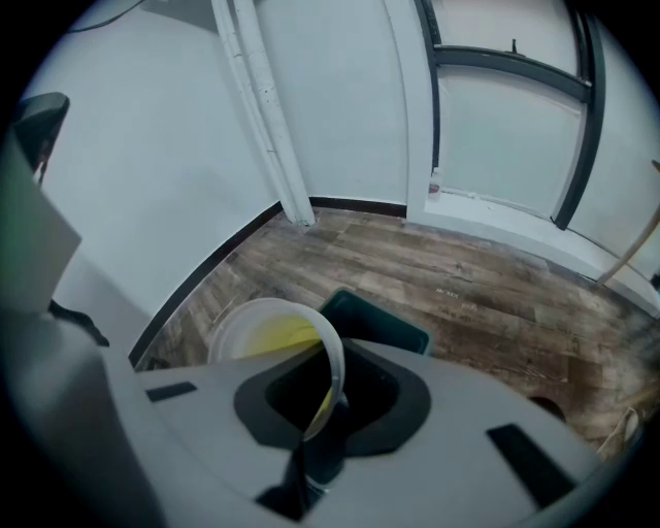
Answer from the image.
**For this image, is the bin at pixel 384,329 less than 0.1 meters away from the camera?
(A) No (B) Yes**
(A)

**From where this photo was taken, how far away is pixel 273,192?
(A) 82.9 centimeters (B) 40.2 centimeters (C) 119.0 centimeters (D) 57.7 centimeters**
(C)

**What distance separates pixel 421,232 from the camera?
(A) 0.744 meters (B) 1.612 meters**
(A)

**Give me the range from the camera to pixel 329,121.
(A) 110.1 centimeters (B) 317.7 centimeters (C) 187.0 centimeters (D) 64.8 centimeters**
(D)

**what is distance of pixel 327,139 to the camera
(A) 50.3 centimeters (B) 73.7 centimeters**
(B)

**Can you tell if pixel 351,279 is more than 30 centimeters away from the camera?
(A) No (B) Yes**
(B)

